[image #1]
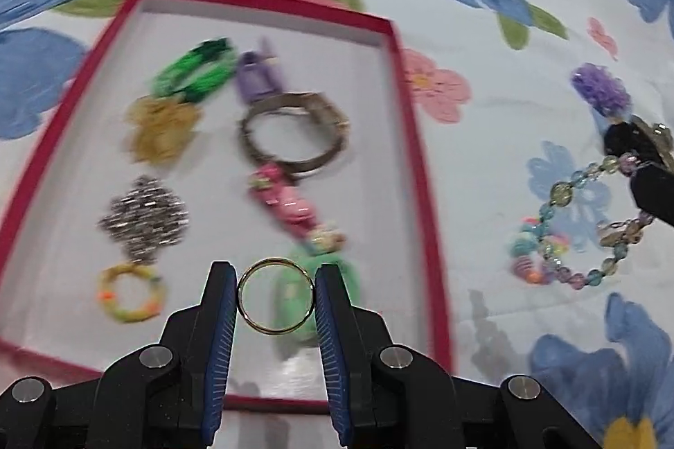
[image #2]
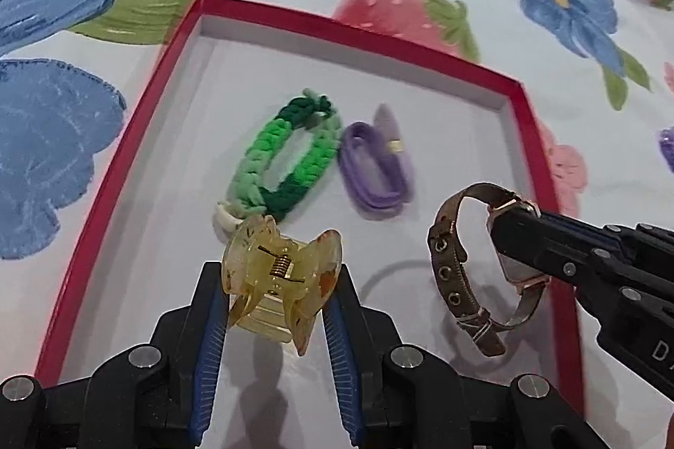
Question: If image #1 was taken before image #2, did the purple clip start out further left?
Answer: yes

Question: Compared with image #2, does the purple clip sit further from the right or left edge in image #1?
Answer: right

